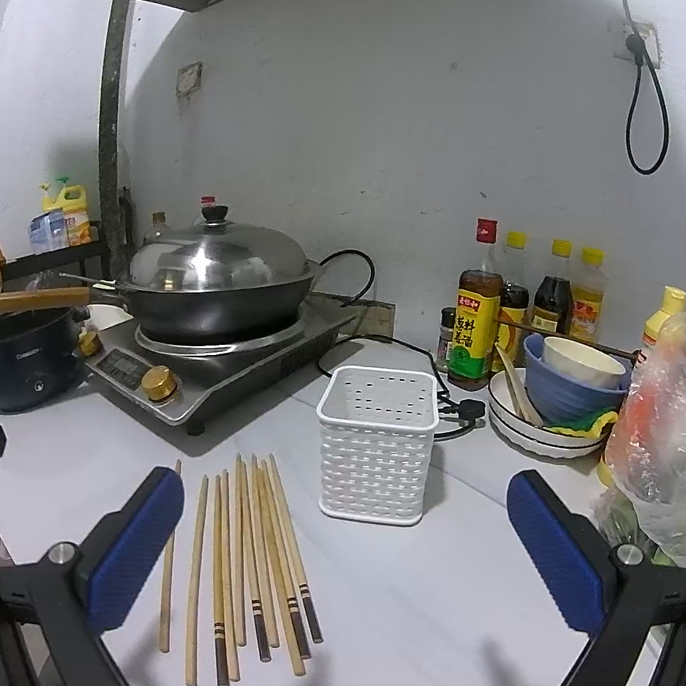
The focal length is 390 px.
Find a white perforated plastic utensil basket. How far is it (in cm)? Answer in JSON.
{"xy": [369, 468], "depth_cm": 32.0}
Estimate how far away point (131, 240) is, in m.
1.068
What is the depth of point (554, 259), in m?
0.523
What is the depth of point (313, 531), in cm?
33.6
